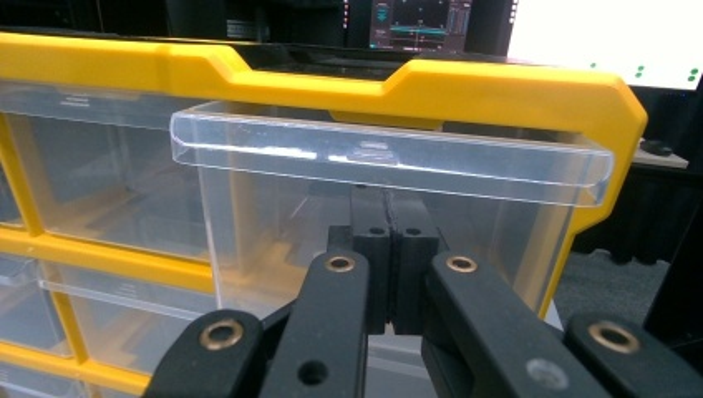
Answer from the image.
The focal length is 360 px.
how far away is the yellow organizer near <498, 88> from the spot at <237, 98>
85 mm
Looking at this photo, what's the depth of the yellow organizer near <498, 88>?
106 mm
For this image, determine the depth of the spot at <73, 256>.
188 mm
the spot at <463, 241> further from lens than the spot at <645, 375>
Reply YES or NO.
YES
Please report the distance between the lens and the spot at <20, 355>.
240 mm
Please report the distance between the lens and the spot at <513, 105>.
107 mm
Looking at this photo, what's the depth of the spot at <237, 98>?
124 mm
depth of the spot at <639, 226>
1820 mm
